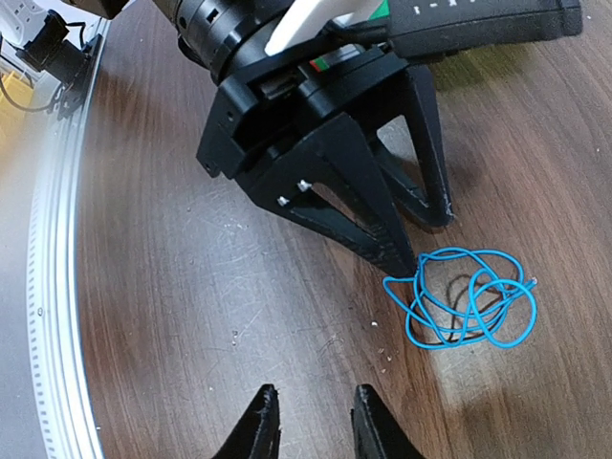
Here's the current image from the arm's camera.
Question: Is it point <85, 276> or point <98, 63> that's closer to the camera?
(A) point <85, 276>
(B) point <98, 63>
Answer: A

Question: Distance of point <60, 296> from camera < 0.1 metres?
(A) No
(B) Yes
Answer: A

Question: the camera and point <295, 304> more than 0.1 metres apart?
(A) No
(B) Yes
Answer: B

Question: Point <251, 79> is it farther from camera than point <155, 233>?
(A) Yes
(B) No
Answer: B

Question: Determine the distance from point <251, 79> to point <60, 296>.
(A) 0.22 metres
(B) 0.34 metres
(C) 0.83 metres
(D) 0.53 metres
Answer: B

Question: depth from camera for point <229, 367>
(A) 0.11 metres
(B) 0.20 metres
(C) 0.06 metres
Answer: B

Question: For the log: distance between point <85, 276> and point <295, 304>?
(A) 0.12 metres
(B) 0.23 metres
Answer: B

